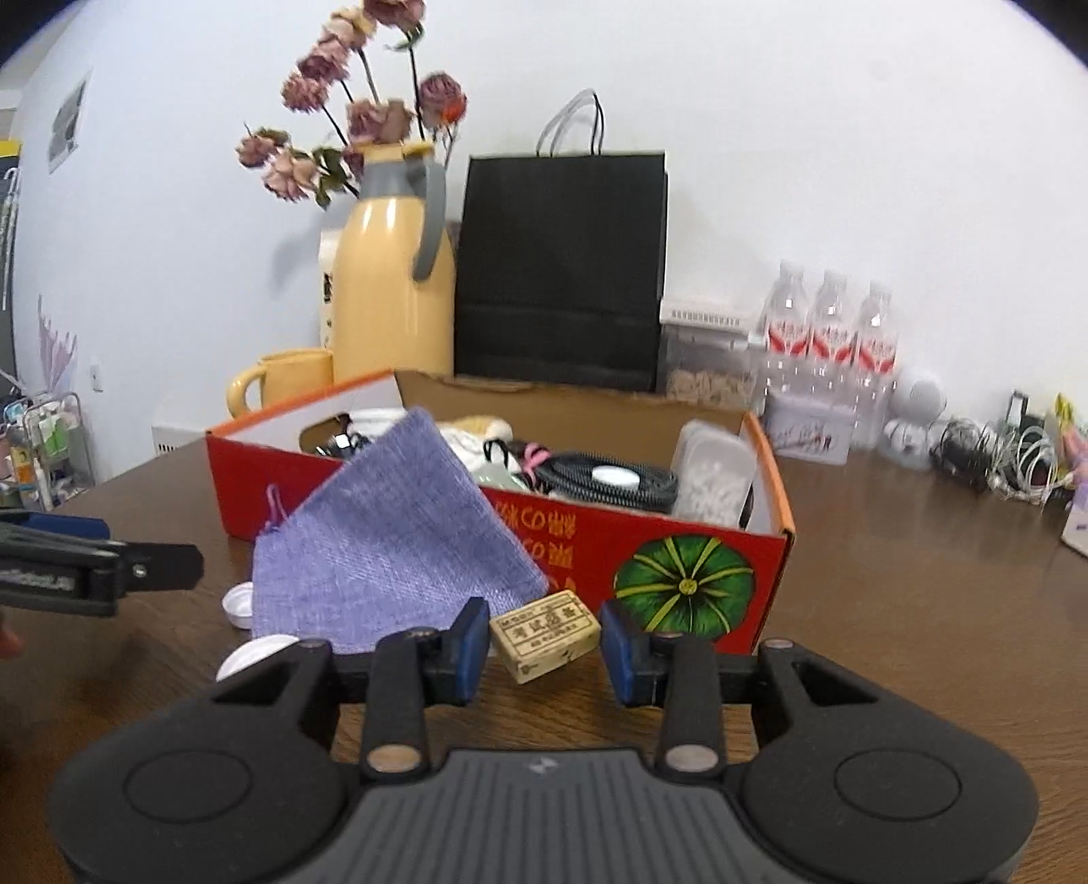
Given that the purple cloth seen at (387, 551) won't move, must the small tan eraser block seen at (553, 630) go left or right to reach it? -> Left
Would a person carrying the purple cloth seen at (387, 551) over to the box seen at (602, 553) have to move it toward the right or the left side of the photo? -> Right
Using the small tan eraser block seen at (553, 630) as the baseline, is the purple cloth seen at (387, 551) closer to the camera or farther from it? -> Farther
